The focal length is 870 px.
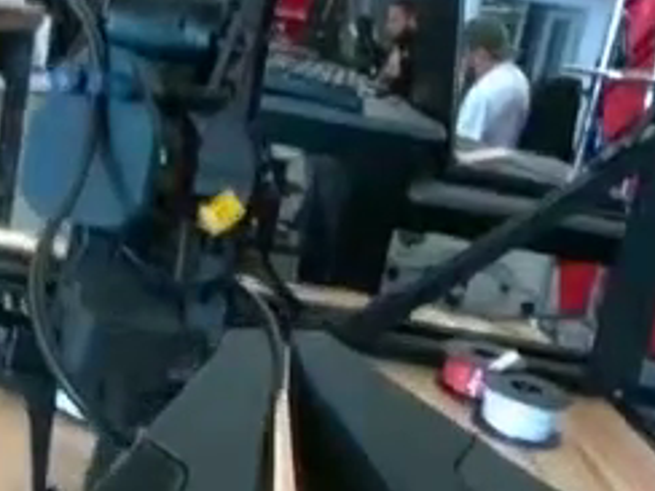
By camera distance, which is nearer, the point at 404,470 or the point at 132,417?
the point at 404,470

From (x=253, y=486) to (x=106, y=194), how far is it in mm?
308

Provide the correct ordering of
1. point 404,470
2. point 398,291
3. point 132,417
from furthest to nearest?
point 398,291 > point 132,417 > point 404,470

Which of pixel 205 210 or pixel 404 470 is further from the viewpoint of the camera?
pixel 205 210

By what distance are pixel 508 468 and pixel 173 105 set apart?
32.0 cm

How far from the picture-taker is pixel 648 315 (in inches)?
30.18

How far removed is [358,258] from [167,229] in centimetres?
73.5

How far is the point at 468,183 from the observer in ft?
3.83

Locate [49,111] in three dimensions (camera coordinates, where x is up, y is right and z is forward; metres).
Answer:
(0.057, -0.118, 0.355)

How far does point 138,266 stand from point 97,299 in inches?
0.89

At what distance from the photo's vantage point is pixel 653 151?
738 millimetres

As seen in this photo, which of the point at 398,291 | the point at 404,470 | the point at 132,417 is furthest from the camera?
the point at 398,291

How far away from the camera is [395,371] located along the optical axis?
0.72 metres

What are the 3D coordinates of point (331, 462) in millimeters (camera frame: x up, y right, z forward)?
(-20, 0, 83)

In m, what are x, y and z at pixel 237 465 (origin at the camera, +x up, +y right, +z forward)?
(-0.018, -0.007, 0.070)

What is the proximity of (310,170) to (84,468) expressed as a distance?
64.7 centimetres

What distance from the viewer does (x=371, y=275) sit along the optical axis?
1113 millimetres

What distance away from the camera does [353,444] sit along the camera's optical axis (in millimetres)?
77

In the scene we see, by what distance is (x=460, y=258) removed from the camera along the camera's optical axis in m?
0.78

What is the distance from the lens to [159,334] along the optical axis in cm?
37.8

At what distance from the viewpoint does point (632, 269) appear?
76.2cm

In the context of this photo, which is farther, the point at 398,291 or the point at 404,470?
the point at 398,291
